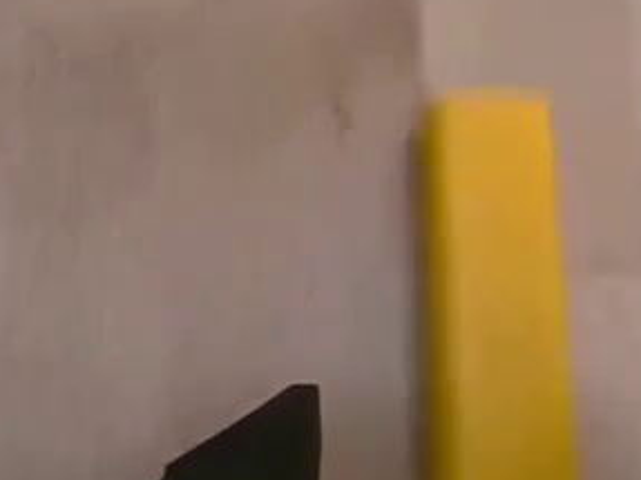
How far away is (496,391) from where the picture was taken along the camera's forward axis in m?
0.119

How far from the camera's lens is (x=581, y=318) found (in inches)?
5.48

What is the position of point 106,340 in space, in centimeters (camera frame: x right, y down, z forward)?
(-3.8, 1.8, 13.3)

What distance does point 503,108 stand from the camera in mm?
135

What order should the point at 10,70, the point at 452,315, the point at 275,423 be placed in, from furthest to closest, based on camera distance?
the point at 10,70
the point at 452,315
the point at 275,423

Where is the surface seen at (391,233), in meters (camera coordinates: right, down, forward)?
(0.014, -0.001, 0.142)

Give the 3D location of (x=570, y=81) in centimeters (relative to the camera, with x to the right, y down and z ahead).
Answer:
(5.4, -3.4, 15.4)

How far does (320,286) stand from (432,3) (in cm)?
6.7

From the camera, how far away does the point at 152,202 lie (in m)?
0.141

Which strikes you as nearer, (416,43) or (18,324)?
(18,324)

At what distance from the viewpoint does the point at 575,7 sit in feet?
0.523

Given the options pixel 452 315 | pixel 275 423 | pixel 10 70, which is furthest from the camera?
pixel 10 70

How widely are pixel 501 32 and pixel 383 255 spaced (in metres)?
0.057

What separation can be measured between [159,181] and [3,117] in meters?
0.032

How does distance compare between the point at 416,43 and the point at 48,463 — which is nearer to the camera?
the point at 48,463

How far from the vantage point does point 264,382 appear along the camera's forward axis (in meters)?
0.132

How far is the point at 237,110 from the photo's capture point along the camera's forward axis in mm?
147

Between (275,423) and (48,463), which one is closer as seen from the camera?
(275,423)

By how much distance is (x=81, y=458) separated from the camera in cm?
12.6

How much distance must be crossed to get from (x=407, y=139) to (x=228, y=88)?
3.7cm

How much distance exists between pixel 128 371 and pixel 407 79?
80 mm

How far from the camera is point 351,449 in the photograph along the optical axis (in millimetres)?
129

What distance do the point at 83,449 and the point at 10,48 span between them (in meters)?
0.079
